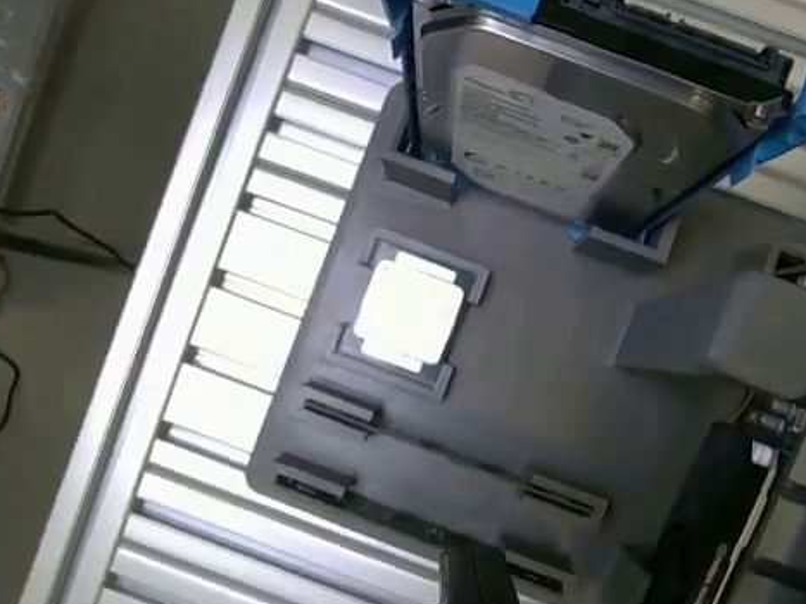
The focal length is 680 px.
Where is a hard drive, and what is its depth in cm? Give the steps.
Position in the image: (589, 113)
Edges: (414, 37), (732, 159)
Size in pixels = sqrt((732 - 414)^2 + (159 - 37)^2) = 341 px
Physical size: about 9.9 cm
Depth = focal length * physical size / size in pixels = 680 * 9.9 / 341 = 19.7 cm
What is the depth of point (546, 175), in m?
0.265
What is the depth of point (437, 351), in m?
0.309
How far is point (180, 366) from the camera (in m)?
0.333
